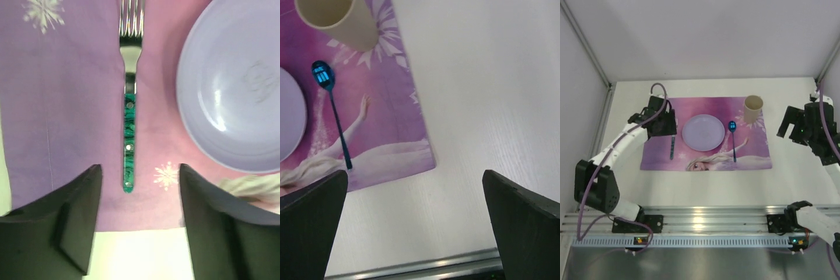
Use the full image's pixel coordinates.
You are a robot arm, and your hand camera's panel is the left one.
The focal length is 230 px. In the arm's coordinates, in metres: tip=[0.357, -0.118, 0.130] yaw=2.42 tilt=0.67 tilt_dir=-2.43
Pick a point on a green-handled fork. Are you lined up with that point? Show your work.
Green-handled fork: at (129, 140)
Where the gripper would land if lowered straight down: (130, 138)
Error right in the picture: about 0.000 m
Error up in the picture: about -0.001 m
Picture right, in the arm's axes = (cos(yaw), sin(yaw)) = (cos(2.42), sin(2.42)) = (-0.751, 0.661)
Picture up, in the arm's axes = (-sin(yaw), cos(yaw)) = (-0.661, -0.751)
Move = error right * picture right + error up * picture up = 0.000 * (-0.751, 0.661) + (-0.001) * (-0.661, -0.751) = (0.001, 0.001) m
New position = tip + move = (0.357, -0.118) + (0.001, 0.001) = (0.358, -0.117) m
Length of the move = sqrt(0.001^2 + 0.001^2) = 0.001 m
Lined up (within 0.02 m)? 0.001 < 0.02, so yes
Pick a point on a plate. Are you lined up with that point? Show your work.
Plate: at (252, 87)
Where the gripper would land if lowered straight down: (130, 138)
Error right in the picture: about 0.137 m
Error up in the picture: about 0.055 m
Picture right, in the arm's axes = (cos(yaw), sin(yaw)) = (cos(2.42), sin(2.42)) = (-0.751, 0.661)
Picture up, in the arm's axes = (-sin(yaw), cos(yaw)) = (-0.661, -0.751)
Move = error right * picture right + error up * picture up = 0.137 * (-0.751, 0.661) + 0.055 * (-0.661, -0.751) = (-0.139, 0.049) m
New position = tip + move = (0.357, -0.118) + (-0.139, 0.049) = (0.218, -0.069) m
Length of the move = sqrt((-0.139)^2 + 0.049^2) = 0.147 m
Lined up (within 0.02 m)? 0.147 >= 0.02, so no
